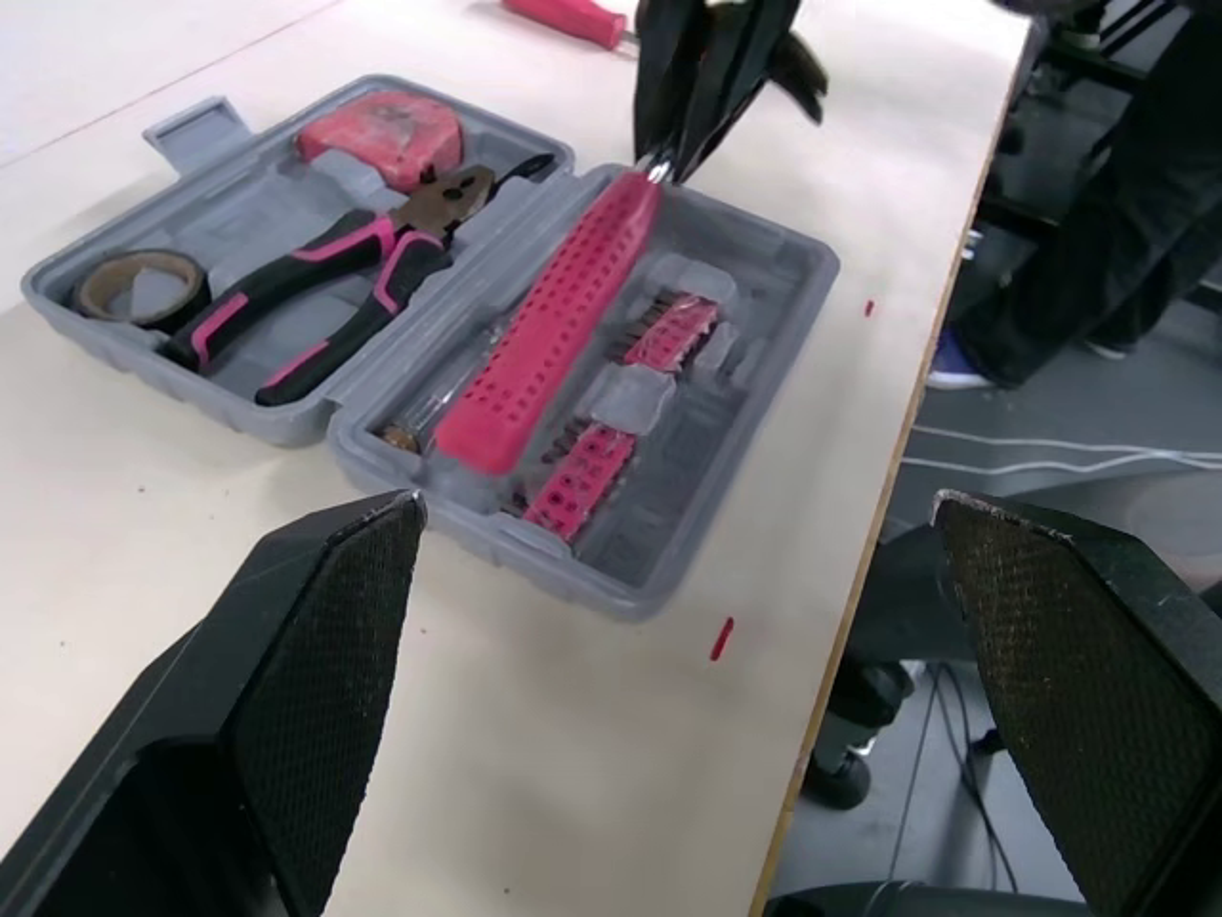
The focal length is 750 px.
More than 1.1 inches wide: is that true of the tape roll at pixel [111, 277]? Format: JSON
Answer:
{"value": true}
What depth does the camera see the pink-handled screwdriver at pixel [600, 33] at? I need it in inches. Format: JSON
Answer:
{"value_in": 17.3}
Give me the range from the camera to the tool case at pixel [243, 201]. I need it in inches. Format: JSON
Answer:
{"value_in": 11.9}
